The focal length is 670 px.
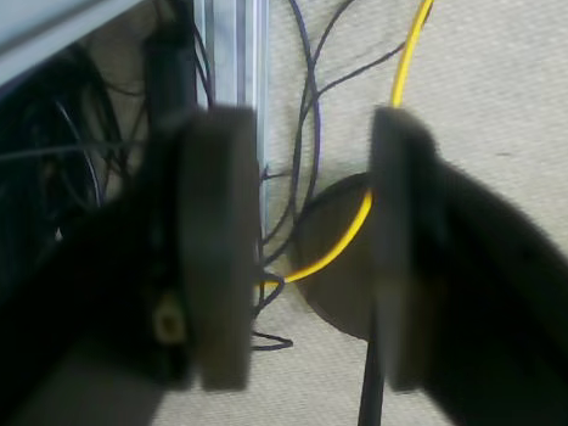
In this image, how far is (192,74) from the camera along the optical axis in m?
0.707

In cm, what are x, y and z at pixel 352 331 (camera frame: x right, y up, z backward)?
(8.7, -14.9, -84.4)

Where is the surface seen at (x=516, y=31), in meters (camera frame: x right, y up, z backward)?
(0.237, 0.185, -0.663)

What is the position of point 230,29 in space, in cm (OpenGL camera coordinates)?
(-5.6, 19.5, -70.4)

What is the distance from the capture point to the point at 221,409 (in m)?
1.014

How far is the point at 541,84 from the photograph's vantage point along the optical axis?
686 millimetres

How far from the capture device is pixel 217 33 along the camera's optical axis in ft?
2.324

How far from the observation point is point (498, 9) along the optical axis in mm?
655

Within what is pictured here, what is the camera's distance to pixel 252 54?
2.336 feet

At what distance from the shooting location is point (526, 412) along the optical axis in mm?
73

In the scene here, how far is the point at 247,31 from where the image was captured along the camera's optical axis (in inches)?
27.60

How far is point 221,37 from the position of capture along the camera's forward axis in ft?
2.327
